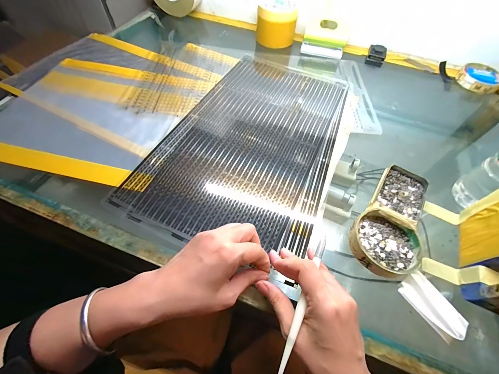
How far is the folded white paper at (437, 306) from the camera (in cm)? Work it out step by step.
Opposite edges: (405, 278), (464, 339)
Real size ≈ 9.5 cm
Size in the image = √((464 − 405)² + (339 − 278)²) = 85 px
Focal length ≈ 230 px
Distance from the camera = focal length × real size / size in the image = 230 × 9.5 / 85 = 25.7 cm
